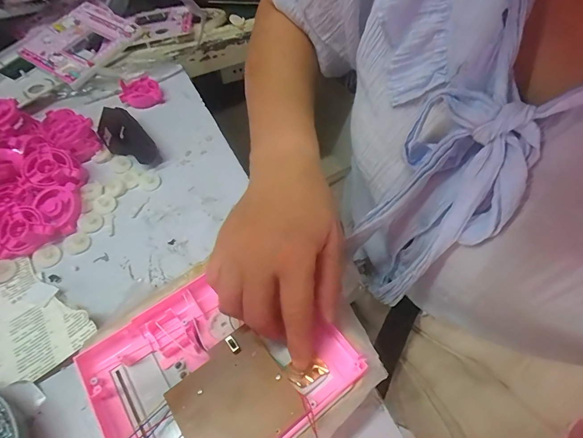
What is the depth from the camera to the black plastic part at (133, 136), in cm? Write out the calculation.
Edge pixels: (104, 107), (152, 166)
Real span parallel to the image plane ≈ 9.3 cm
Span in the image = sqrt((152 - 104)^2 + (166 - 107)^2) = 76 px
Focal length ≈ 350 px
Distance from the camera = focal length * real span / span in the image = 350 * 9.3 / 76 = 42.8 cm
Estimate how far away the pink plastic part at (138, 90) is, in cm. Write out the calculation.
Edge pixels: (119, 95), (163, 95)
Real span parallel to the image plane ≈ 6.2 cm
Span in the image = 163 - 119 = 44 px
Distance from the camera = focal length * real span / span in the image = 350 * 6.2 / 44 = 49.3 cm
